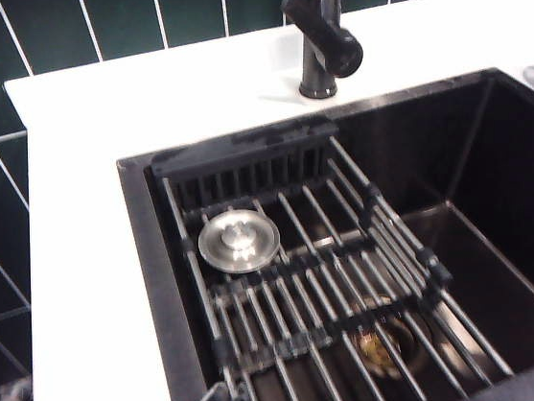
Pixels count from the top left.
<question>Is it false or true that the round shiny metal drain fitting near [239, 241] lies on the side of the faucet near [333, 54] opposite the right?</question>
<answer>true</answer>
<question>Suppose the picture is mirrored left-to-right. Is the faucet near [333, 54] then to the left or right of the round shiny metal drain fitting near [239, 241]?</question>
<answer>left</answer>
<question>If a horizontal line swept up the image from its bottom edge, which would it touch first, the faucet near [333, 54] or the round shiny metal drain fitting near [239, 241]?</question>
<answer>the round shiny metal drain fitting</answer>
